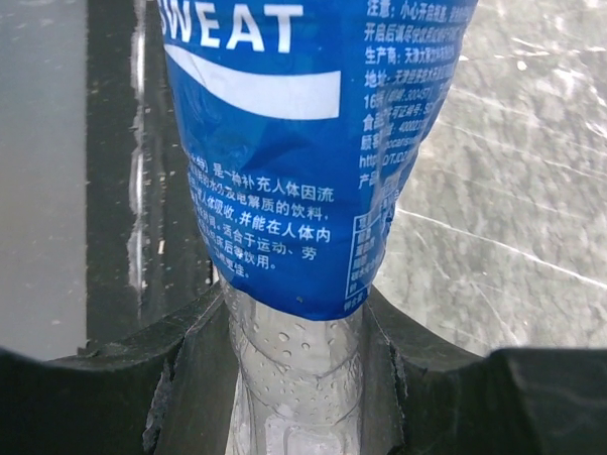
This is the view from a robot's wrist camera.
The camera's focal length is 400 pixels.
1. How far into the scene is the surface at <45, 307>, counting from the camera, in cm? Digits only.
35.8
2. How far back from the lens is the surface at <145, 18>, in cm? Digits only.
35.5
3. Kindly provide the distance between the surface at <45, 307> and the surface at <387, 314>. In cm, please. Digits only.
36.5
